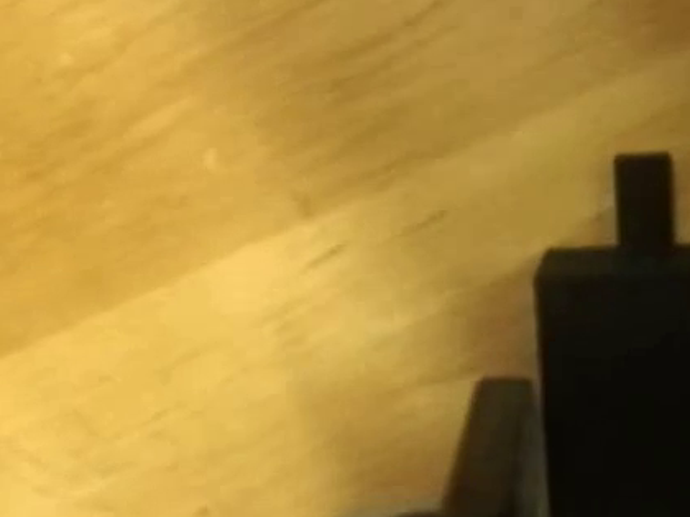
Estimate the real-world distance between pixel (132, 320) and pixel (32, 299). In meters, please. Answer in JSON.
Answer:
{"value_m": 0.014}
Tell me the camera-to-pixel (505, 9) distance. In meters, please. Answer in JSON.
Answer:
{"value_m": 0.157}
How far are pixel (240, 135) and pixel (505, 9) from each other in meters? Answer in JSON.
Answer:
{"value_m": 0.040}
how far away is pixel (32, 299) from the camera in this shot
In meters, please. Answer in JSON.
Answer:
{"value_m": 0.184}
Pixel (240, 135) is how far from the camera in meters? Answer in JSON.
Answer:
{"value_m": 0.170}
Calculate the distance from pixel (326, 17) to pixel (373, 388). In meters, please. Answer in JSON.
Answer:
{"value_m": 0.052}
